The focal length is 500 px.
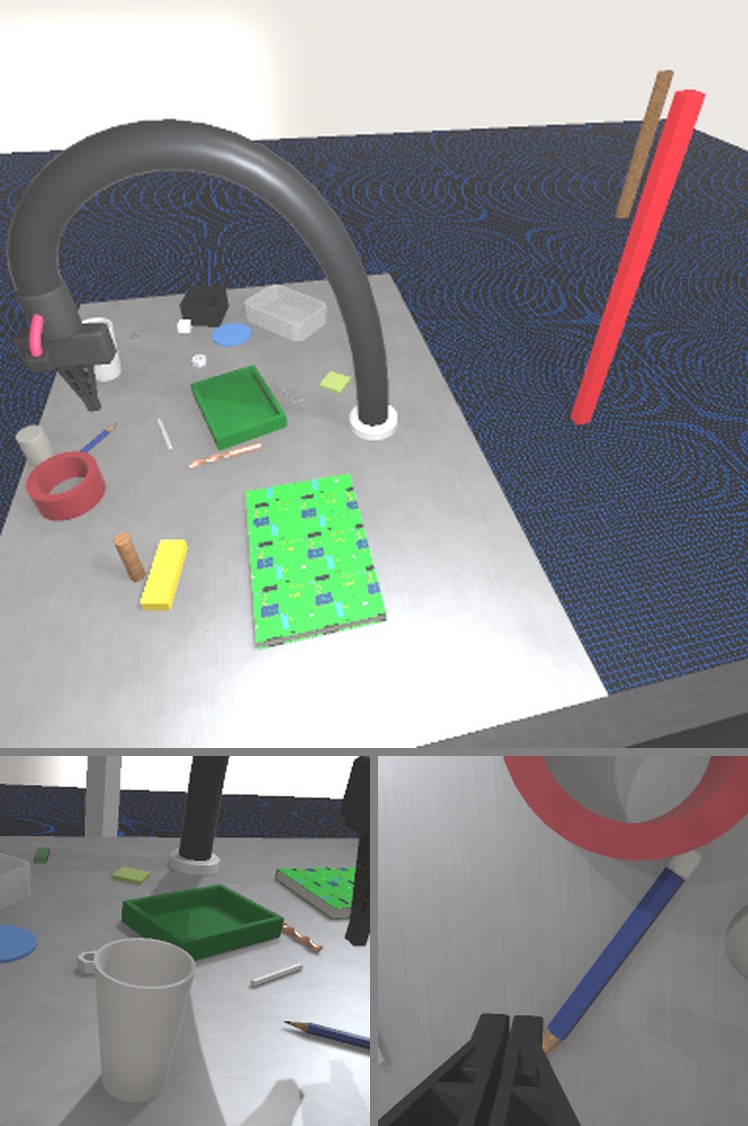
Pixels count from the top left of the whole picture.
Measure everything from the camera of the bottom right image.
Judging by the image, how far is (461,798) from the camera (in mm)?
224

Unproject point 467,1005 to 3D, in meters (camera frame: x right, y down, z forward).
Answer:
(-0.046, 0.031, 0.247)

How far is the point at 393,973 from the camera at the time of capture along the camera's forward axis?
0.243 m

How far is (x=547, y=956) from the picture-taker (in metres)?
0.241

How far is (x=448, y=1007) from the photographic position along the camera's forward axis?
24.7 centimetres

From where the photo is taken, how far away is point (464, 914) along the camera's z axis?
0.775 ft

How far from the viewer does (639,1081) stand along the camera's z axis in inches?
10.04

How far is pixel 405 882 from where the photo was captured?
233 mm

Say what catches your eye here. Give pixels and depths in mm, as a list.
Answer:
- pencil [620, 947]: 229 mm

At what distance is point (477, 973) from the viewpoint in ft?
0.797

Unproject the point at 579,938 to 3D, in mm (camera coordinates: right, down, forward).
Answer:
(8, -1, 239)
